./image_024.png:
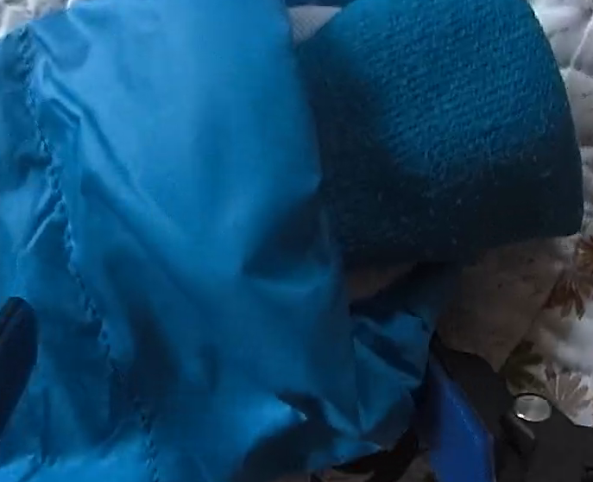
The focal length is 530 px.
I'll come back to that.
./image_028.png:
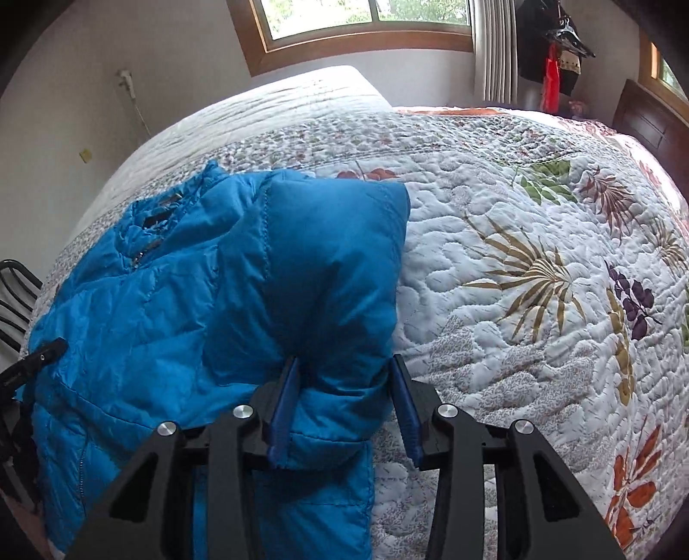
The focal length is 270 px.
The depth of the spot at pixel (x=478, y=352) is 12.9 centimetres.
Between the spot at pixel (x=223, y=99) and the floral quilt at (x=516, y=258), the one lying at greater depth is the spot at pixel (x=223, y=99).
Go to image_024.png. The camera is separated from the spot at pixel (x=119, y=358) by 11.3 centimetres.
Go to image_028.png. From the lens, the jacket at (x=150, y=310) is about 15.6 centimetres away.
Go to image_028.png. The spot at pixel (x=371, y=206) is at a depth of 14.1 centimetres.
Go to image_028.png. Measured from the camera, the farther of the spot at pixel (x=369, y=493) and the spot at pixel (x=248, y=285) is the spot at pixel (x=248, y=285).
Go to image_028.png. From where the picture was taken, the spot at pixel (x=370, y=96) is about 40.2 centimetres away.
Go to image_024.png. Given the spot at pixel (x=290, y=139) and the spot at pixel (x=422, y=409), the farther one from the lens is the spot at pixel (x=422, y=409).
